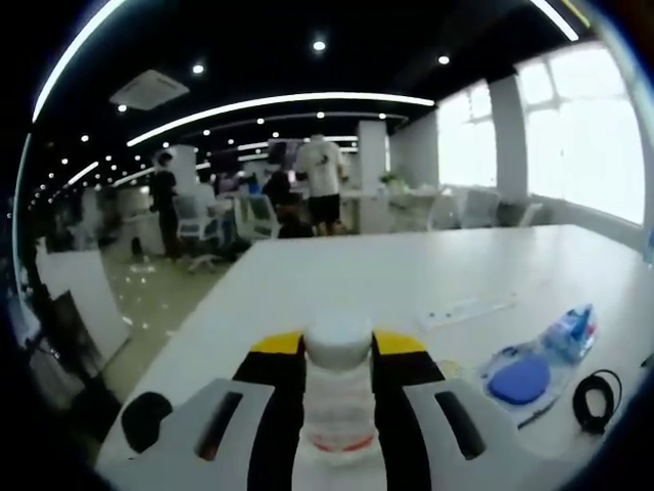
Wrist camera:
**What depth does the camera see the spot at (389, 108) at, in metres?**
The depth is 4.590m.

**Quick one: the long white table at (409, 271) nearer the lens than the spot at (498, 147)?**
Yep

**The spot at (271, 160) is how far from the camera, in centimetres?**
288.4cm.

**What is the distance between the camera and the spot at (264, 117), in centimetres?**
I'd estimate 431.9cm.

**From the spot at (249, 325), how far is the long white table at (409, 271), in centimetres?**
About 39.7cm apart.

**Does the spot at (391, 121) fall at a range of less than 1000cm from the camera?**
Yep

